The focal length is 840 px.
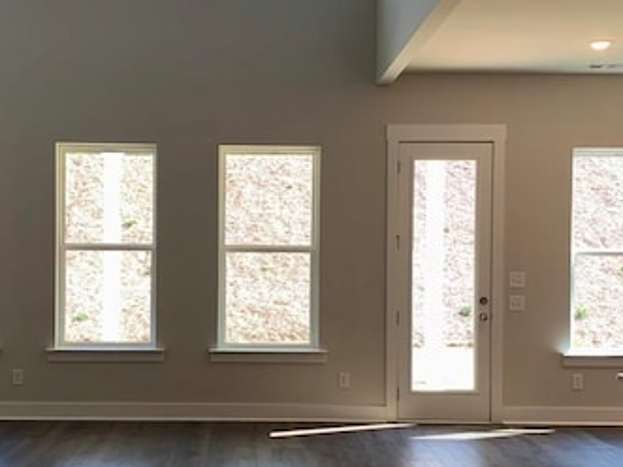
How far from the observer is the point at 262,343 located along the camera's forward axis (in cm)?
665

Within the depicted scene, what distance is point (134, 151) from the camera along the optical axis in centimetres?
658

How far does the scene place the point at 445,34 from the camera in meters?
5.41

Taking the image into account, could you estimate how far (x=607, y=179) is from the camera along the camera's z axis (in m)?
6.84

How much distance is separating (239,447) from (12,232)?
97.2 inches

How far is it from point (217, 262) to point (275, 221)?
57cm

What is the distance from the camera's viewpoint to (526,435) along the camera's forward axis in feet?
20.3

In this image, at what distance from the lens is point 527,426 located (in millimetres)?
6521

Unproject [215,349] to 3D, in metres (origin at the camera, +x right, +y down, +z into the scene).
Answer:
(-0.75, 0.90, 6.52)

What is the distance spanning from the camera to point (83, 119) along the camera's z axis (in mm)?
6477

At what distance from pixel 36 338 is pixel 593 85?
4783 millimetres

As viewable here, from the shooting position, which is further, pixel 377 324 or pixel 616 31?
pixel 377 324

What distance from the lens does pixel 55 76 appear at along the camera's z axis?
6.46 metres

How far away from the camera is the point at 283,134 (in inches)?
260

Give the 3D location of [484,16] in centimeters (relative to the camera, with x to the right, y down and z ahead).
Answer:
(99, -125, 494)

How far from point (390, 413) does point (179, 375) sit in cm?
167

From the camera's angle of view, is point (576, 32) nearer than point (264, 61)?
Yes

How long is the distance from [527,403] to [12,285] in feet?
13.5

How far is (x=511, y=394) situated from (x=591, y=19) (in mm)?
2978

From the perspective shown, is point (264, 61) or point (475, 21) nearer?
point (475, 21)

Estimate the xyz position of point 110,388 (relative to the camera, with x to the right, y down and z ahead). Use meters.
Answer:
(-1.57, 1.21, 6.46)
